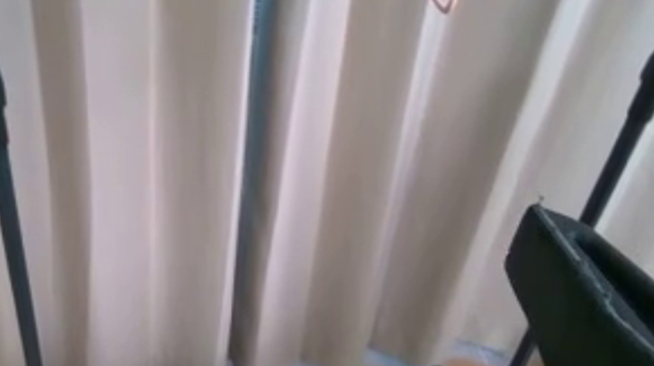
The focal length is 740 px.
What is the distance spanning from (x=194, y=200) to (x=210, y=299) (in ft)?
0.637

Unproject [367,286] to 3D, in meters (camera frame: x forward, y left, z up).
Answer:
(1.285, -0.065, -0.177)

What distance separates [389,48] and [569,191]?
0.482 metres

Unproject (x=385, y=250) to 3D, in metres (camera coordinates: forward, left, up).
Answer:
(1.265, -0.092, -0.113)

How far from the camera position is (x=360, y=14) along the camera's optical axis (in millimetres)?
1040

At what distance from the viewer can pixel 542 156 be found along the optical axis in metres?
1.327

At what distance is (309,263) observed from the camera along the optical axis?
127.8 cm

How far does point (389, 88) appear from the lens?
1.072 m

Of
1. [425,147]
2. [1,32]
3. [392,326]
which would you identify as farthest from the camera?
[392,326]

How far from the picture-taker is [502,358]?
159.4cm

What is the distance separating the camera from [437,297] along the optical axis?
140.8cm

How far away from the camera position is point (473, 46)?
1.129m

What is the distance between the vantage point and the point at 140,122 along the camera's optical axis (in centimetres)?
102.9

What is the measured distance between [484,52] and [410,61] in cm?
14.8

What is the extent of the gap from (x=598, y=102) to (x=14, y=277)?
910 mm

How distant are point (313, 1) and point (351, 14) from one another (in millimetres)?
105

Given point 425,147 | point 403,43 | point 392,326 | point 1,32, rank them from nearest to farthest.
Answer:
point 1,32, point 403,43, point 425,147, point 392,326

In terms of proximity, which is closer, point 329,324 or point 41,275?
point 41,275

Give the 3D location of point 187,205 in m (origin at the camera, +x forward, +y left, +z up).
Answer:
(1.122, 0.215, -0.033)

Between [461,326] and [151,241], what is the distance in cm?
72.0

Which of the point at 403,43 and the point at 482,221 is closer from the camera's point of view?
the point at 403,43

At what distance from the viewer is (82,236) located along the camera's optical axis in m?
1.060

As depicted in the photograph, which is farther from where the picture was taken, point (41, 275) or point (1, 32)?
point (41, 275)
